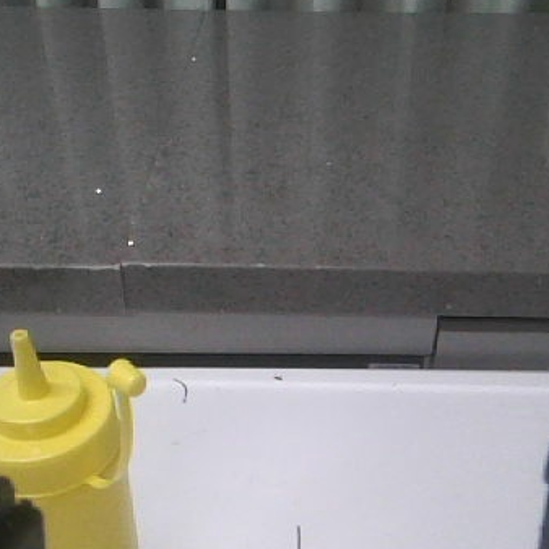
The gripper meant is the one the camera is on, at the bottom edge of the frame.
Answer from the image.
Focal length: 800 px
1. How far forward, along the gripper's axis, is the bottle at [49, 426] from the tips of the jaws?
173 millimetres
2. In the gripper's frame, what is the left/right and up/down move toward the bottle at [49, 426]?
left by 88 millimetres, down by 78 millimetres
